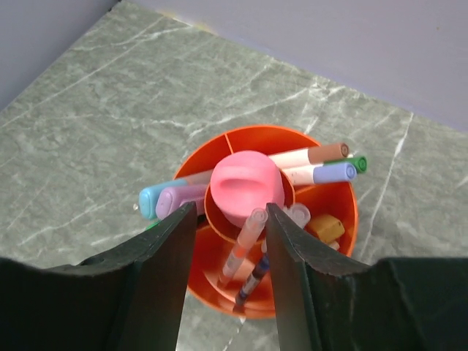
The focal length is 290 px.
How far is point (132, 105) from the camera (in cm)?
41.7
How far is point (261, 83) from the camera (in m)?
0.387
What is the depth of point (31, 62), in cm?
51.3
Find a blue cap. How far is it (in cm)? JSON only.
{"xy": [335, 172], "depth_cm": 19.2}
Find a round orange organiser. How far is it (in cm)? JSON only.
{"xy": [333, 199], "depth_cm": 23.0}
